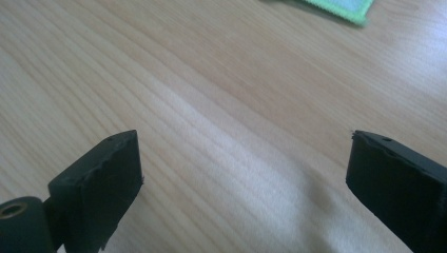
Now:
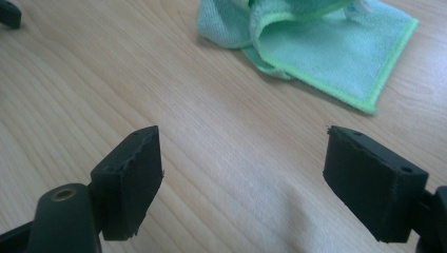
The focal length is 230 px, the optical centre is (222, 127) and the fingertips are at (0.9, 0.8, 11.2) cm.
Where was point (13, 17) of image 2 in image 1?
out of view
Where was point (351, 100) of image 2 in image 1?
[342, 12]
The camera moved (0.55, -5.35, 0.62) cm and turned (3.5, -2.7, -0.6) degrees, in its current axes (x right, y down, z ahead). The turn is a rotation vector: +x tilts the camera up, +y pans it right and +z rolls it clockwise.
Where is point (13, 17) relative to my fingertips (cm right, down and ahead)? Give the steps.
In image 1: out of view, so can't triangulate
Estimated depth ≈ 22.4 cm
Right of the camera ≈ -20.6 cm
Down from the camera ≈ -10.8 cm
From the fingertips = (right, down, depth) − fingertips = (-20.6, -10.8, 22.4) − (0.9, 0.8, 11.2) = (-21.5, -11.6, 11.2) cm
If I closed now, would that point be between the fingertips? no
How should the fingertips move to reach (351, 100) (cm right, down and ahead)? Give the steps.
In image 1: (342, 12)
Lens distortion: small
Without the rotation = (342, 12) rotated by (-3.5, 2.7, 0.6) degrees = (354, 28)
Shift in y = 28 − 100 = -72 px
Pixels from centre = 28 − 127 = -99 px
Depth = (focal length × move down − pixels from centre × move ahead) ÷ shift = (230 × (-5.35) − (-99) × 0.62) ÷ (-72) = (-1230.5 − (-61.38)) ÷ (-72) = -1169.12 ÷ (-72) = 16.2 cm
Right of the camera = (x − centre x) × depth ÷ focal length = (351 − 222) × 16.2 ÷ 230 = 9.1 cm
Down from the camera = (y − centre y) × depth ÷ focal length = (100 − 127) × 16.2 ÷ 230 = -1.9 cm
From the fingertips = (right, down, depth) − fingertips = (9.1, -1.9, 16.2) − (0.9, 0.8, 11.2) = (8.2, -2.7, 5.0) cm
If I closed now, would that point be between the fingertips? no
